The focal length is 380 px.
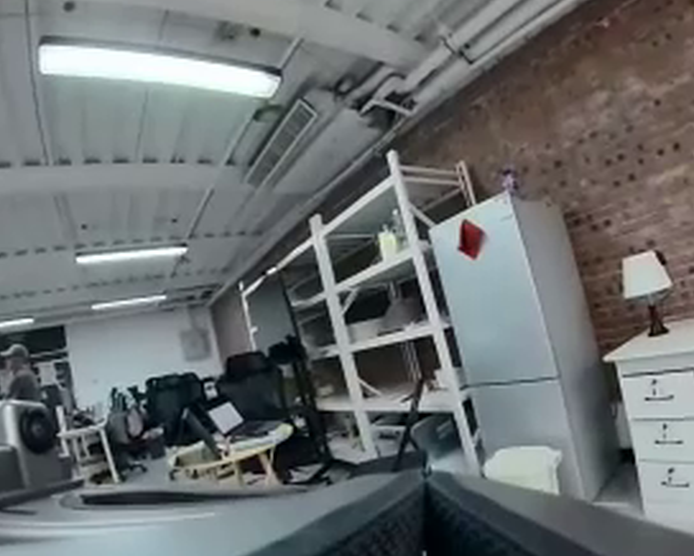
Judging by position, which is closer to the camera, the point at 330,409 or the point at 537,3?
the point at 537,3

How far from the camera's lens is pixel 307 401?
326.8cm

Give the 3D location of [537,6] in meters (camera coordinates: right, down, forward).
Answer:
(0.964, -1.495, 1.674)

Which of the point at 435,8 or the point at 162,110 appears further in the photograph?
the point at 162,110

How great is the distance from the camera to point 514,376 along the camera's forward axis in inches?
65.52

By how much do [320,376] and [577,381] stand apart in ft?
8.790

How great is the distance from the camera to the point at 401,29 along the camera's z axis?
7.754 ft

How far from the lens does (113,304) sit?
523.7 centimetres

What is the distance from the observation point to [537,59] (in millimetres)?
1991

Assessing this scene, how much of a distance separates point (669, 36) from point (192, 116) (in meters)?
3.213

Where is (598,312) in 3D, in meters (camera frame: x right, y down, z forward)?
(1.378, 0.193, 1.845)

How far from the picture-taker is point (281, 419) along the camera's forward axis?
2966 millimetres

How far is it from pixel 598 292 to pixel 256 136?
2.998 metres

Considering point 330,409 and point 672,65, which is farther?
point 330,409

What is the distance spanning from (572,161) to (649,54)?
2.363ft

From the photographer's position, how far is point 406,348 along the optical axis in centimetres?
314.6

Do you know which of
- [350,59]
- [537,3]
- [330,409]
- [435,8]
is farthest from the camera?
[330,409]

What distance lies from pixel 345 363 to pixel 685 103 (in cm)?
262.4

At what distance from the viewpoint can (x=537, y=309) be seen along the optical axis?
153.9 centimetres

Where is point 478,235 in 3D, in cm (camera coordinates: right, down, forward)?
(61.9, -20.4, 175.6)

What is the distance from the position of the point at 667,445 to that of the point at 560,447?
0.484 meters

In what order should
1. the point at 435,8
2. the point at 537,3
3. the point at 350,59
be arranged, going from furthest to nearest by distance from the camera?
1. the point at 350,59
2. the point at 435,8
3. the point at 537,3

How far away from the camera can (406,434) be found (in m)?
1.887
